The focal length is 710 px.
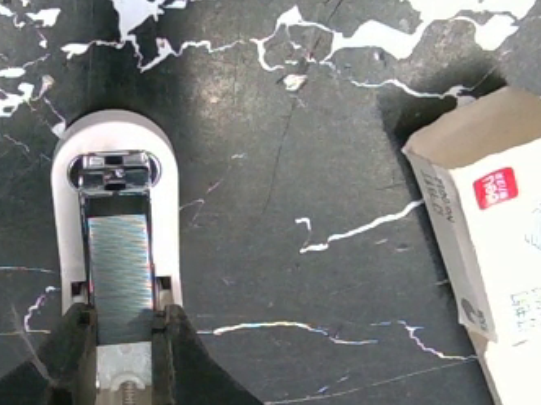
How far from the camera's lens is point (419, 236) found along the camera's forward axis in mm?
181

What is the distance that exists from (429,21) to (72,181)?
8.2cm

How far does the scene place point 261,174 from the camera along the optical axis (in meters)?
0.165

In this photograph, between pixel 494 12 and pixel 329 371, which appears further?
pixel 329 371

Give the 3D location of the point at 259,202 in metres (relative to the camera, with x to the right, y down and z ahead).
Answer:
(-0.003, 0.000, 0.169)

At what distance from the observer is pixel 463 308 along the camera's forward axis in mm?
184

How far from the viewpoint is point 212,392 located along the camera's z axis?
92 mm

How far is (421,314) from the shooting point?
194 mm

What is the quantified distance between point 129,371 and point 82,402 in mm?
41

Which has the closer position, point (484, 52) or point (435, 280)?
point (484, 52)

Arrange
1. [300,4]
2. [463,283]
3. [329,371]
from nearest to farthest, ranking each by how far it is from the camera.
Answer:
[300,4] → [463,283] → [329,371]

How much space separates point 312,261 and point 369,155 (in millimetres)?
30

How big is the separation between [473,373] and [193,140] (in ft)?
0.355

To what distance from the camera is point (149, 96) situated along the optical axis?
151 mm

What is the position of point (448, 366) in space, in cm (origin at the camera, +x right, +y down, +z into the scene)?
(4.9, 4.6, 20.5)

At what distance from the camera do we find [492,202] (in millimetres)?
154

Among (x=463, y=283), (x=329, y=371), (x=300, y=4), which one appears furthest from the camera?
(x=329, y=371)

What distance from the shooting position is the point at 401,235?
0.592ft

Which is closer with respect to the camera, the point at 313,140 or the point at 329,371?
the point at 313,140

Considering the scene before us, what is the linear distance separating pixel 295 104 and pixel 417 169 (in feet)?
0.099

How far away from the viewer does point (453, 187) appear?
15.3 cm

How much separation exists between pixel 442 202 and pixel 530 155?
2.1cm

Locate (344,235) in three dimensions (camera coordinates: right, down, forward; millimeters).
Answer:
(17, 8, 177)
